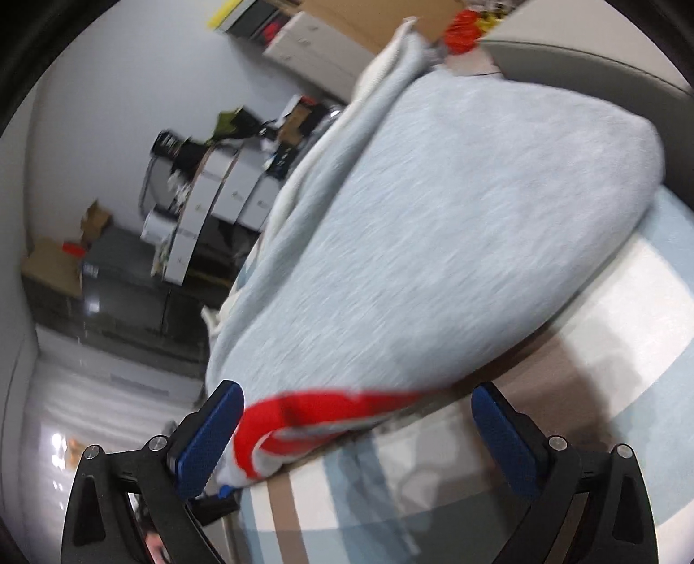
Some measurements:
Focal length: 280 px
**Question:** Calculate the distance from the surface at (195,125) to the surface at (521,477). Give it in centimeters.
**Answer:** I get 207 cm.

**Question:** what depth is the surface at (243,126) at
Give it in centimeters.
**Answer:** The camera is 130 cm from the surface at (243,126).

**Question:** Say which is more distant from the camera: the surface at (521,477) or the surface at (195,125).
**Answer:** My answer is the surface at (195,125).

